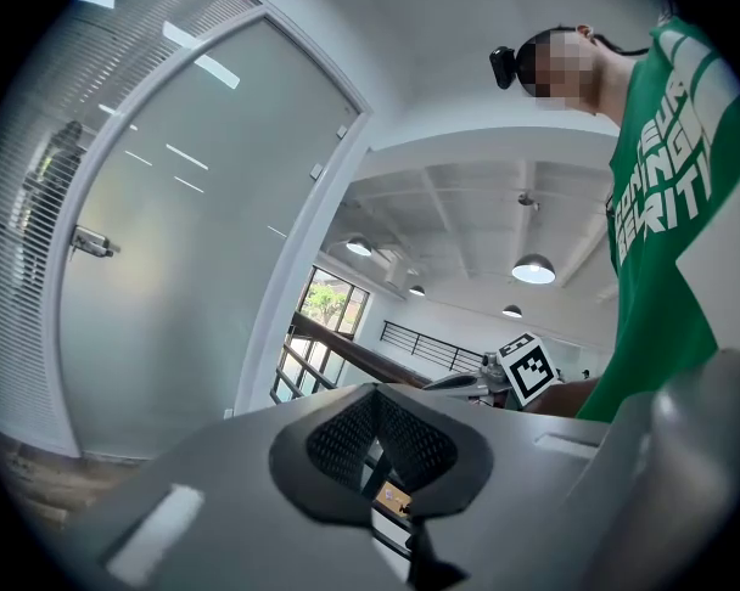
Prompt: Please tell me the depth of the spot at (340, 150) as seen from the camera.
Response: 0.83 meters

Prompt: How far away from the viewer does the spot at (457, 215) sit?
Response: 3.04 meters

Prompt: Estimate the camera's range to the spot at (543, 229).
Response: 2.46 meters

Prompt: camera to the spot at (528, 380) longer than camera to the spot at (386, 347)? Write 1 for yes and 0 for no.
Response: 0

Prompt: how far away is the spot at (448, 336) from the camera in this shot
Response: 5.56 meters

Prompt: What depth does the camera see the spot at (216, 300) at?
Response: 0.62 meters

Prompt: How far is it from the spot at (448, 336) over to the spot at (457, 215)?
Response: 3.89 meters

